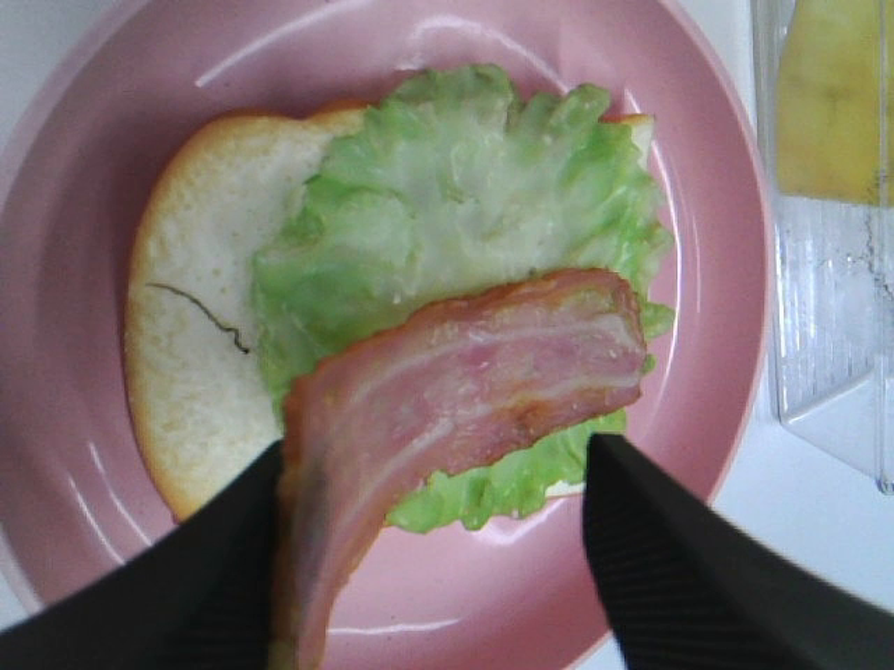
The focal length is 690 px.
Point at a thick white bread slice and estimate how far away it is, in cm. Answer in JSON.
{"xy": [225, 194], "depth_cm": 14.0}
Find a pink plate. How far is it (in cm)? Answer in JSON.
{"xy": [500, 596], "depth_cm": 21.5}
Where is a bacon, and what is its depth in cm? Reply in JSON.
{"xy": [532, 376], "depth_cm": 17.3}
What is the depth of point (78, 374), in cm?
14.5
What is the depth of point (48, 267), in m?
0.14
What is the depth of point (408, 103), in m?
0.15
